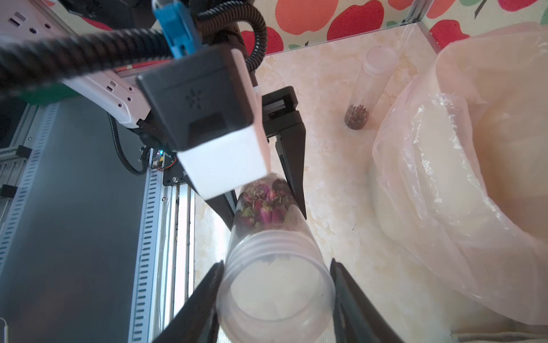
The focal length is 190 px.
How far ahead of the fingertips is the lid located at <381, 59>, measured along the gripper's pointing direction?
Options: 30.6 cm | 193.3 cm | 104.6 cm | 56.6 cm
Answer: 30.6 cm
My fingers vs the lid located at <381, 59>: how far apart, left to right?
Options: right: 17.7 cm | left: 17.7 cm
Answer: right: 17.7 cm
